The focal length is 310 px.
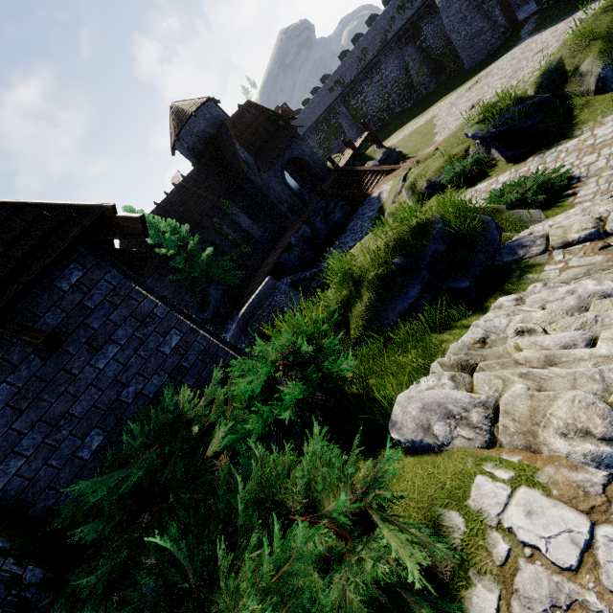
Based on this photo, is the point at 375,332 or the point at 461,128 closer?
the point at 375,332

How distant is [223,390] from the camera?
394cm

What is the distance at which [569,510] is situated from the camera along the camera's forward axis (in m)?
1.53

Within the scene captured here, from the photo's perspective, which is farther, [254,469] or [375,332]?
[375,332]

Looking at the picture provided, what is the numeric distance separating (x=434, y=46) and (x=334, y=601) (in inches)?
1938

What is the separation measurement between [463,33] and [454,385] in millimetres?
41860

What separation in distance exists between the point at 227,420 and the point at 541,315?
3.76m

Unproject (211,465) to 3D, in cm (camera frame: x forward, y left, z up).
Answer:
(321, 100, -166)

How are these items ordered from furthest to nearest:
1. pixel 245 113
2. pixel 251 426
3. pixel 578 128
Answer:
pixel 245 113, pixel 578 128, pixel 251 426

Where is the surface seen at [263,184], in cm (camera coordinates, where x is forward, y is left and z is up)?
(2550, 355, 1016)

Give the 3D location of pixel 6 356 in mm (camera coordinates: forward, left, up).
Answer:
(3613, 3540, -593)

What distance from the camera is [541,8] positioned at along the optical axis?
27766 mm

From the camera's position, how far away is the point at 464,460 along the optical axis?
6.87 feet

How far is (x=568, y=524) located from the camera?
1497 millimetres

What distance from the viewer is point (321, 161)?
93.8 ft

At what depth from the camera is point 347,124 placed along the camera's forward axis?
48.7 m

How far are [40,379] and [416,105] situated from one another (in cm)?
4745

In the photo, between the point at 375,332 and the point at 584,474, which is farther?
the point at 375,332

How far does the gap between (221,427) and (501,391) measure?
2.40 m

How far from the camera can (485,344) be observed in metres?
3.52

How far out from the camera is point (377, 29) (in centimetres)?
3688

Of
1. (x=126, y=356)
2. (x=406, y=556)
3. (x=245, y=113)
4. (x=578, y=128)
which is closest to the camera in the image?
(x=406, y=556)

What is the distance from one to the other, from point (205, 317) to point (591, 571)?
72.3 ft
